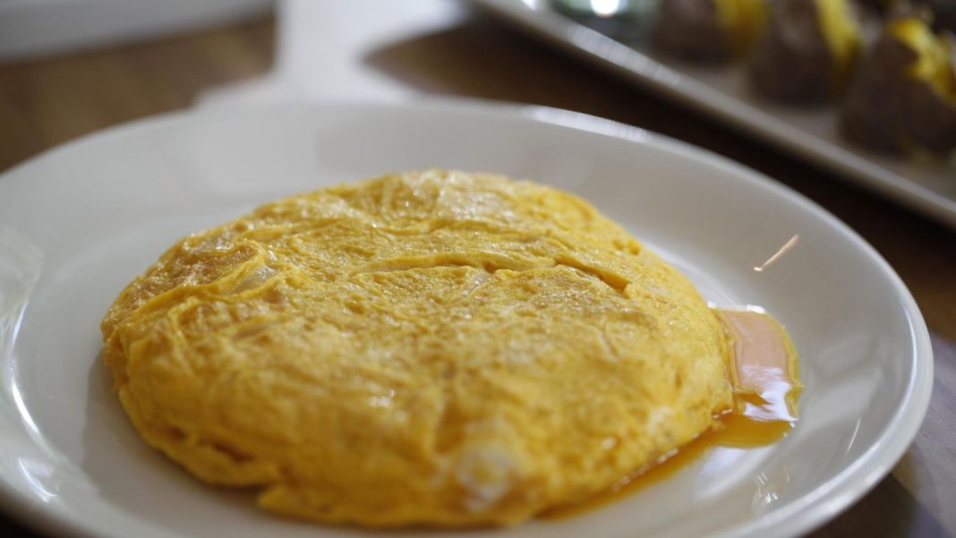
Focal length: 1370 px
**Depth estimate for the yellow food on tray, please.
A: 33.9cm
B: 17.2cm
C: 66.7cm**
A

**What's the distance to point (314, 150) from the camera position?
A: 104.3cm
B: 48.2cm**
B

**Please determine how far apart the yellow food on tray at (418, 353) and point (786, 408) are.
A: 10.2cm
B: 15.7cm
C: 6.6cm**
A

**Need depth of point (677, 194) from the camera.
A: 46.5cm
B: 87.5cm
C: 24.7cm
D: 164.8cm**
A

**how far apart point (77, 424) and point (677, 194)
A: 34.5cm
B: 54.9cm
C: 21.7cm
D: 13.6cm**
C

